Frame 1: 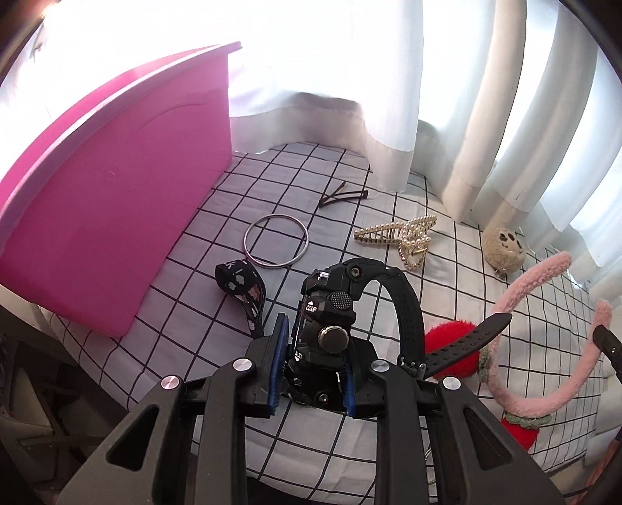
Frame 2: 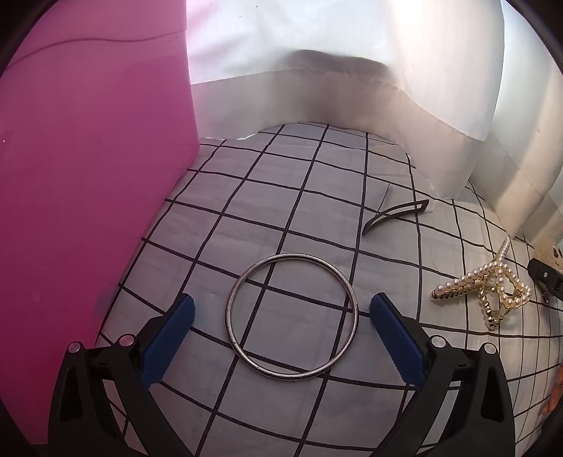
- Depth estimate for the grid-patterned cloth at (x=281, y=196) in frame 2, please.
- 0.157m.
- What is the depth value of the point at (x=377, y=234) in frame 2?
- 0.138m.
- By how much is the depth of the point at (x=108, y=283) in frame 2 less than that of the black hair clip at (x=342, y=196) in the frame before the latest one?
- 0.200m.
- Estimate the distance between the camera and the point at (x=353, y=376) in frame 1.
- 0.077m.
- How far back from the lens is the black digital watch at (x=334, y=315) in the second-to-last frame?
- 0.092m.
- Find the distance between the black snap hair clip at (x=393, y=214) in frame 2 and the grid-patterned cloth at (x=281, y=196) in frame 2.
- 0.085m.
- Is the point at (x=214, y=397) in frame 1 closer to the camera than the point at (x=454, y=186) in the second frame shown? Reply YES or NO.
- YES.
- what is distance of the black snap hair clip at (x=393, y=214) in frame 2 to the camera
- 0.145m.
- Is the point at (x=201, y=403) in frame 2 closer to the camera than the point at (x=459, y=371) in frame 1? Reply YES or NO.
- YES.
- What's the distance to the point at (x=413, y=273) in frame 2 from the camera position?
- 0.121m.
